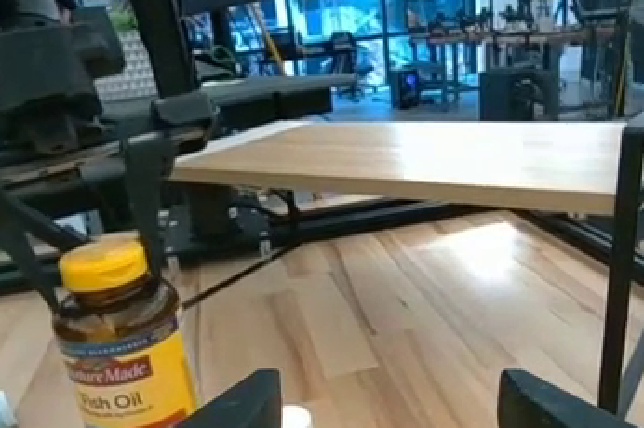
Scanning the gripper right-to-left across the camera view, does it line up with the Nature Made fish oil jar before or after crossing where it is now?
after
If the Nature Made fish oil jar got shoved away from the white cap located at (296,415), would it move to the right from the camera's view?
no
